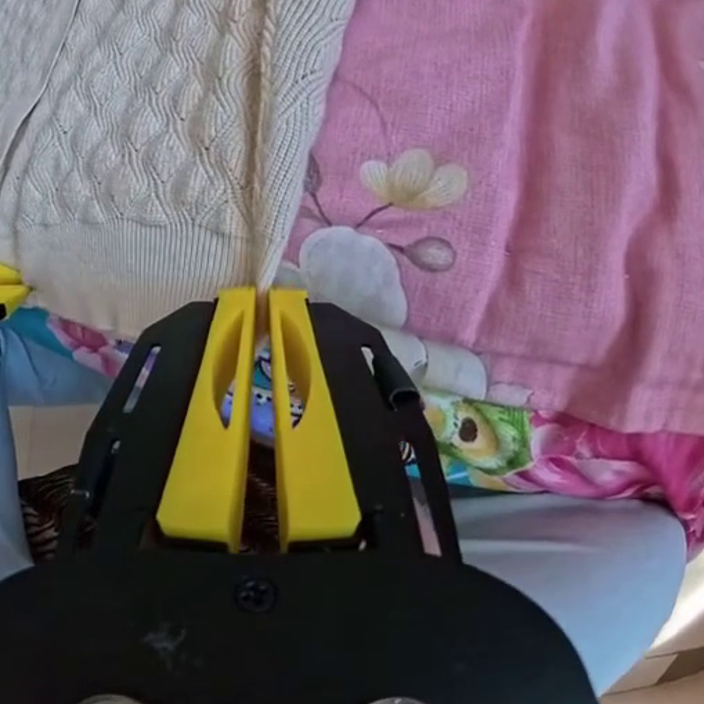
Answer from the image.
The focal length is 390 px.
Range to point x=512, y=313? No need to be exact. 15cm
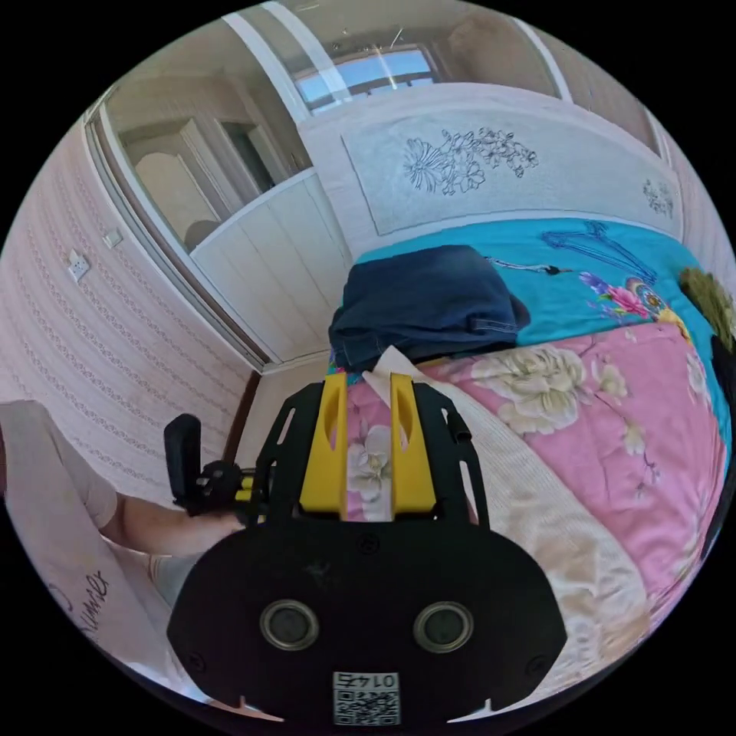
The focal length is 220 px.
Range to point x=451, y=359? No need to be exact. 31cm
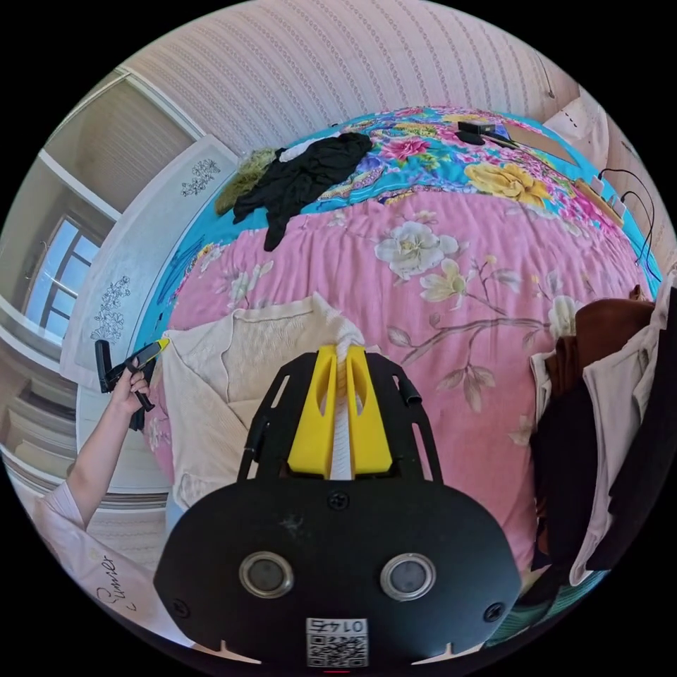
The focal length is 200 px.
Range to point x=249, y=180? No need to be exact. 68cm
